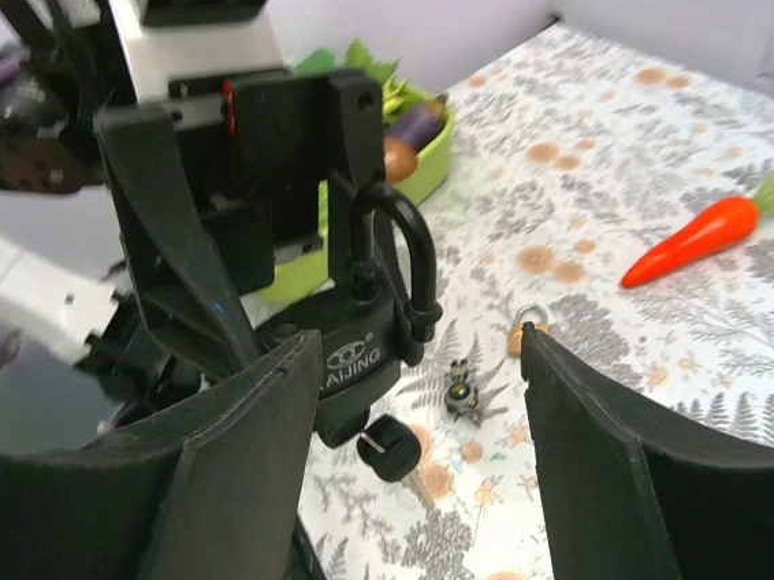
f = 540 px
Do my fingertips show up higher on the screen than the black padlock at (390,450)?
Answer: Yes.
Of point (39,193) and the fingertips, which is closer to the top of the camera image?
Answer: Point (39,193).
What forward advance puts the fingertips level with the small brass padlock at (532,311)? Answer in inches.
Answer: Roughly 9.4 in.
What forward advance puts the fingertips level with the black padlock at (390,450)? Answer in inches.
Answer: Roughly 0.7 in.
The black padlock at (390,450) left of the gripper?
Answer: Yes.
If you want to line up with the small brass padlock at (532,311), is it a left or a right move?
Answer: Right.
